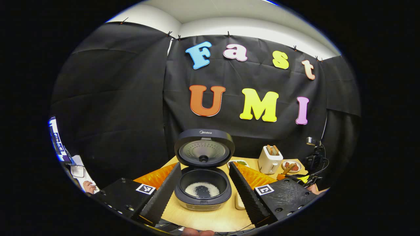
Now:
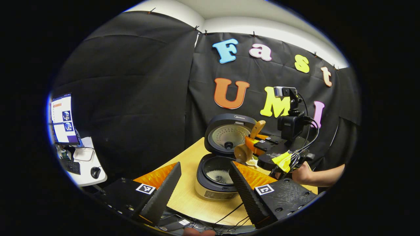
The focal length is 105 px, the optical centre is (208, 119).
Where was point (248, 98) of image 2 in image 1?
[225, 102]
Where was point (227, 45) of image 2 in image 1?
[200, 49]
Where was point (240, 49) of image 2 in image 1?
[214, 52]
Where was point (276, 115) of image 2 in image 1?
[257, 117]
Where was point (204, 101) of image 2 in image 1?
[181, 111]
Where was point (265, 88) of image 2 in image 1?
[243, 90]
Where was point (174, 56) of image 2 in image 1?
[146, 67]
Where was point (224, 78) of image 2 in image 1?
[198, 84]
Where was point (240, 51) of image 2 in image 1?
[213, 54]
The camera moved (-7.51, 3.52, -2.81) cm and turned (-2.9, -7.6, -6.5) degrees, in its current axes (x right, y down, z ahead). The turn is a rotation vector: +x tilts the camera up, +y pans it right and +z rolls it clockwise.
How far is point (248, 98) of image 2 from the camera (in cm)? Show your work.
Match in image 1: (225, 102)
Lens distortion: too large to triangulate
Depth ≈ 85.4 cm
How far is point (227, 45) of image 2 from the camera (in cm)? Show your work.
Match in image 1: (200, 49)
Lens distortion: too large to triangulate
Depth ≈ 80.4 cm
